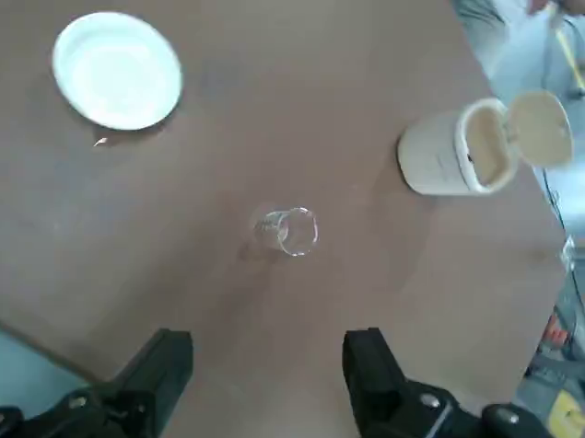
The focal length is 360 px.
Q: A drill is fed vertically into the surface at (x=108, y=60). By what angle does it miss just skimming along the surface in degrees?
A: 81
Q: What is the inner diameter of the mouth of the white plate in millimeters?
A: 112
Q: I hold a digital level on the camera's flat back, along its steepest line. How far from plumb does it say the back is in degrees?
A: 62
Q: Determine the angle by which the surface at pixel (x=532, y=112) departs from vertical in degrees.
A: 23
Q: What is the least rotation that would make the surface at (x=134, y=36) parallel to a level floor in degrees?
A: 55
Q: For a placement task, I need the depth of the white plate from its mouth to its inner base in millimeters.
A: 34
